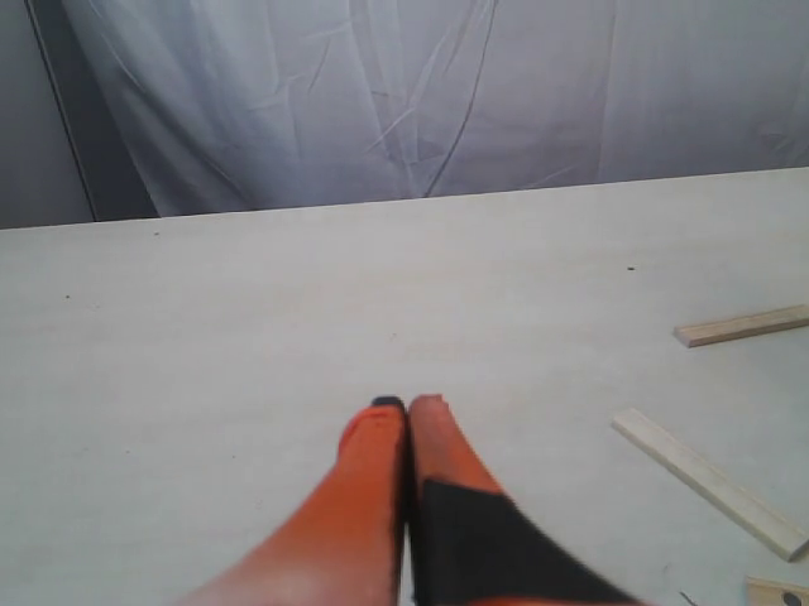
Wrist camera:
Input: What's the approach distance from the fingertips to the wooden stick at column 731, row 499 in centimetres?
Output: 16.8 cm
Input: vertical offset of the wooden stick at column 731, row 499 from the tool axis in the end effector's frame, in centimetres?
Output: down by 15.6 cm
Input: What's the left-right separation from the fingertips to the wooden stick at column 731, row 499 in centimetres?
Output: right by 17.1 cm
